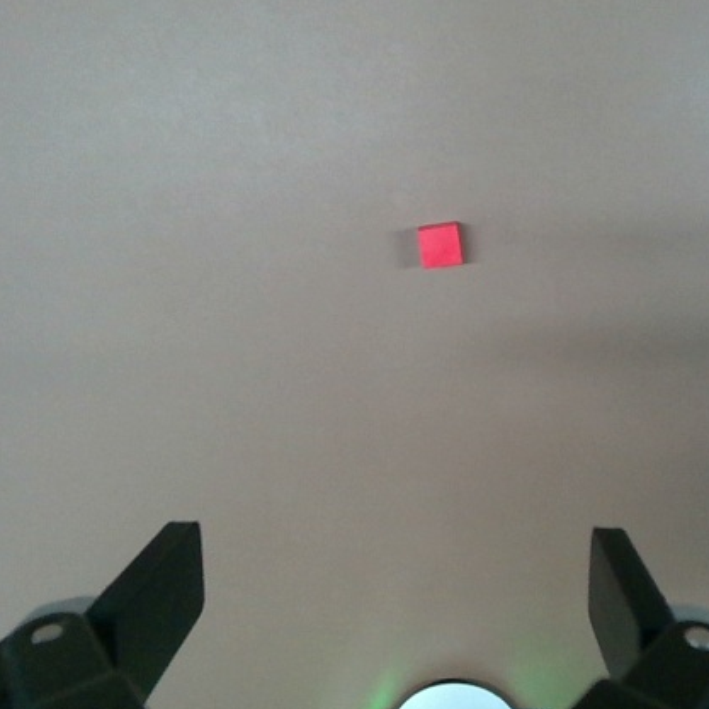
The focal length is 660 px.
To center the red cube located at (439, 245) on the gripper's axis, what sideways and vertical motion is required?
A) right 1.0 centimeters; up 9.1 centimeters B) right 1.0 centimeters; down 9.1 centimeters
A
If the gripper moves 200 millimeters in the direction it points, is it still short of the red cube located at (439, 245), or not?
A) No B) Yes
B
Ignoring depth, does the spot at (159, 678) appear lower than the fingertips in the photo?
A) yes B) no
A
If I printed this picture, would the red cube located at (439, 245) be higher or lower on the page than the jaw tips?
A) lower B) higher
B
